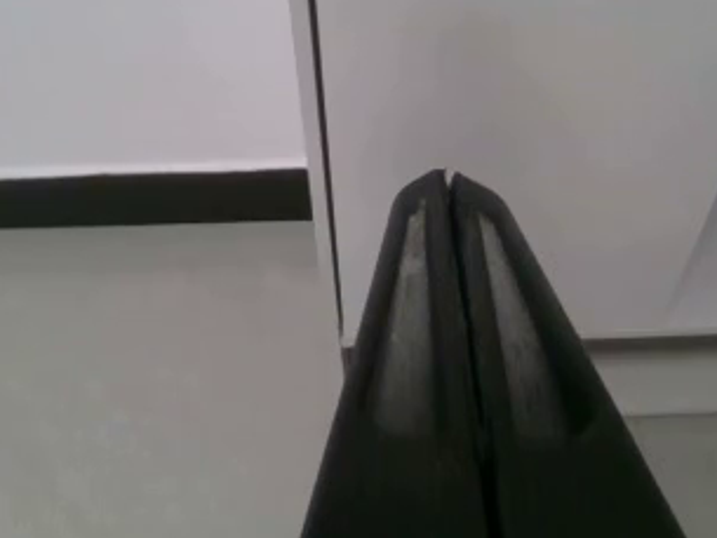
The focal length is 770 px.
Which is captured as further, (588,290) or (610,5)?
(588,290)

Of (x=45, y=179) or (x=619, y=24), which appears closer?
(x=619, y=24)

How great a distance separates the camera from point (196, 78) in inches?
25.65

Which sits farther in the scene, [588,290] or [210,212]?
[210,212]

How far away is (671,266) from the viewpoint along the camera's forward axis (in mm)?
487

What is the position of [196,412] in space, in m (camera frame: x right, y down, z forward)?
(-0.138, 0.121, 0.655)

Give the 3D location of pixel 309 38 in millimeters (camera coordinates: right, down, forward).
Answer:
(-23, -105, 344)

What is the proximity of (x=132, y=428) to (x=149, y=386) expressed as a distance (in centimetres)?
3.9

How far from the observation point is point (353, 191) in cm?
42.4

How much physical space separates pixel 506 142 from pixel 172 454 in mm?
395

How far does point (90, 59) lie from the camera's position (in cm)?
63.7

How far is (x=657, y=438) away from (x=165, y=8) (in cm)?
53.7

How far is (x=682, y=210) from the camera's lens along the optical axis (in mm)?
446

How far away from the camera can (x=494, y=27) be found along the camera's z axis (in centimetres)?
34.6

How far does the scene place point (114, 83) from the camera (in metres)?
0.655

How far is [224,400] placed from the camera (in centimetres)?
66.1

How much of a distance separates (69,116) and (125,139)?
52mm

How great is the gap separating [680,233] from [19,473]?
0.535 m

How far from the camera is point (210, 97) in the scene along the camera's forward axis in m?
0.666

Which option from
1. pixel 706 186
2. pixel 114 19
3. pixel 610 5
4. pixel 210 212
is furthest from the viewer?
pixel 210 212

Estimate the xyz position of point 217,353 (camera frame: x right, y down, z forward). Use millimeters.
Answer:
(-126, 74, 685)

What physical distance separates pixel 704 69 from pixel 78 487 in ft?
1.783

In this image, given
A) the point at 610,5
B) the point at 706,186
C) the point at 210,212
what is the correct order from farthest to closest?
the point at 210,212 > the point at 706,186 > the point at 610,5
